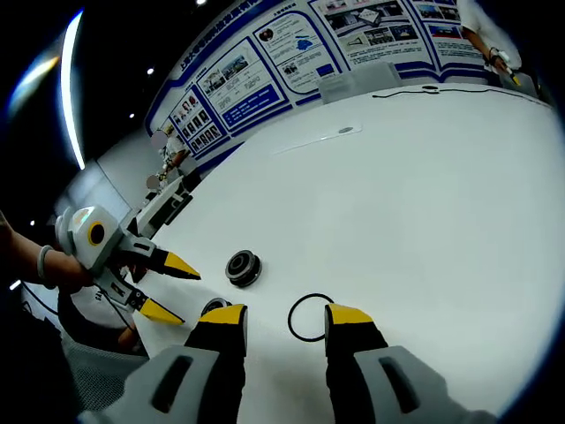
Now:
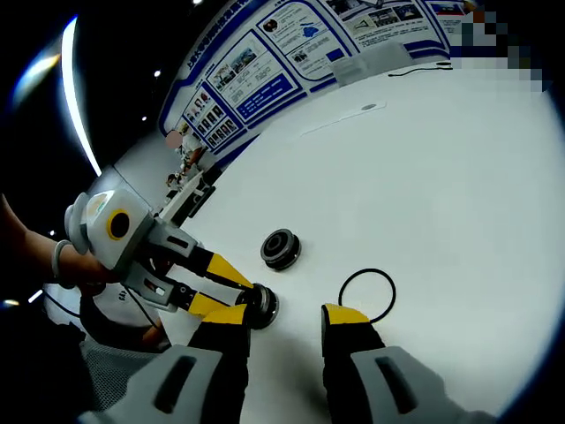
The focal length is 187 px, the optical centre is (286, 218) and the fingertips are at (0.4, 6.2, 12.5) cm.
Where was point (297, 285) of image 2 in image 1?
[257, 301]
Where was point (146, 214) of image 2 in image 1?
[117, 228]
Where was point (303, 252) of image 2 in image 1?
[263, 272]
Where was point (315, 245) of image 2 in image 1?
[274, 266]
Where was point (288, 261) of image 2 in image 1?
[249, 279]
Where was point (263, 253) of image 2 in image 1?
[227, 271]
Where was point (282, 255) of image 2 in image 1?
[243, 274]
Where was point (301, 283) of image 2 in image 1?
[260, 299]
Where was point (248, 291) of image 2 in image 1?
[213, 304]
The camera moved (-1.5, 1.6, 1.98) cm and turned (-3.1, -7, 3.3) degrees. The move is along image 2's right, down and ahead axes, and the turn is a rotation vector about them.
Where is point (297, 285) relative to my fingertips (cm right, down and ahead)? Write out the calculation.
Same point in image 1: (257, 301)
Lens distortion: too large to triangulate
Estimated depth ≈ 16.2 cm
Right of the camera ≈ 1.1 cm
Down from the camera ≈ 6.1 cm
From the fingertips = (right, down, depth) − fingertips = (1.1, 6.1, 16.2) − (0.4, 6.2, 12.5) = (0.7, -0.1, 3.7) cm
Is that point where the fingertips would close? no
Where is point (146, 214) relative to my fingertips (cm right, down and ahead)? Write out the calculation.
Same point in image 1: (117, 228)
Lens distortion: too large to triangulate
Estimated depth ≈ 14.7 cm
Right of the camera ≈ -13.7 cm
Down from the camera ≈ -0.4 cm
From the fingertips = (right, down, depth) − fingertips = (-13.7, -0.4, 14.7) − (0.4, 6.2, 12.5) = (-14.1, -6.6, 2.2) cm
Is that point where the fingertips would close? no
